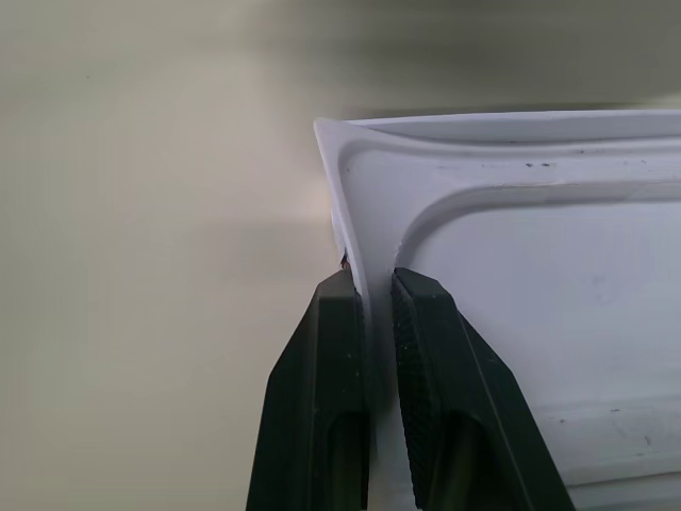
The surface at (657, 394) to the surface at (405, 363), how far?
1: 6.8 cm
2: 12.1 cm
3: 21.6 cm
4: 38.4 cm
1
Verify: the surface at (548, 147) has smaller depth from the camera than the surface at (657, 394).
1: Yes
2: No
2
camera to the surface at (515, 315) distance pls
1: 10.3 cm
2: 5.0 cm
1
i need the depth for the surface at (488, 300)
1: 3.9 cm
2: 10.4 cm
3: 2.4 cm
4: 6.4 cm
2
